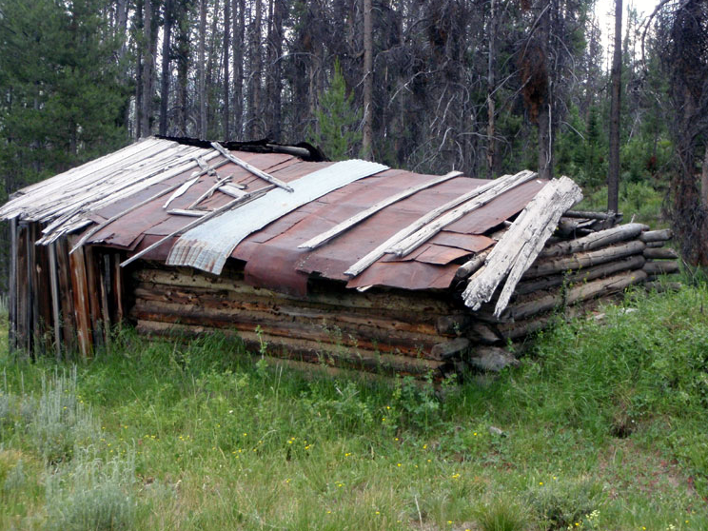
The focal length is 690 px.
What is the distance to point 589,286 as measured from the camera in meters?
8.52

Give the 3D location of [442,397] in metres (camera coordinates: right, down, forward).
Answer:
(0.78, 1.16, 6.03)

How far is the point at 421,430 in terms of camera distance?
18.7ft

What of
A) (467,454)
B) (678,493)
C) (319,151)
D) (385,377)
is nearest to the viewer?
(678,493)

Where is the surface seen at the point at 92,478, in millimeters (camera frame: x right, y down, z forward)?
(-1541, 1255, 4073)

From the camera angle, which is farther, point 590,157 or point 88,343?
point 590,157

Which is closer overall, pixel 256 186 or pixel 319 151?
pixel 256 186

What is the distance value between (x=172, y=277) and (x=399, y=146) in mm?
14460

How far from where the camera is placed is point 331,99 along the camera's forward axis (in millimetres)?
14266

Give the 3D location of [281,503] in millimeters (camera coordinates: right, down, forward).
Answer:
(-462, 1513, 4362)

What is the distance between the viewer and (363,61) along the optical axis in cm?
1836

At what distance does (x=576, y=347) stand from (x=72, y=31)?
19276 millimetres

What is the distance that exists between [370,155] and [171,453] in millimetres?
12036

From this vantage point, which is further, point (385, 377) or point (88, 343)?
point (88, 343)

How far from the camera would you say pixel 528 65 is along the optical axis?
1473cm

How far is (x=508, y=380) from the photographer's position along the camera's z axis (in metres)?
6.33

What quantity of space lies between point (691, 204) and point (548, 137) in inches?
183

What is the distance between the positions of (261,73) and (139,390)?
1953 cm

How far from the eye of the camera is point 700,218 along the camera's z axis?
11143mm

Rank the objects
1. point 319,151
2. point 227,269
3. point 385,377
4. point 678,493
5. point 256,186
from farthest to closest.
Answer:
point 319,151
point 256,186
point 227,269
point 385,377
point 678,493

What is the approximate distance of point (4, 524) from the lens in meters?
4.07

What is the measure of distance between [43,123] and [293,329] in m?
16.0

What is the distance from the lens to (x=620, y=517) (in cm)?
406
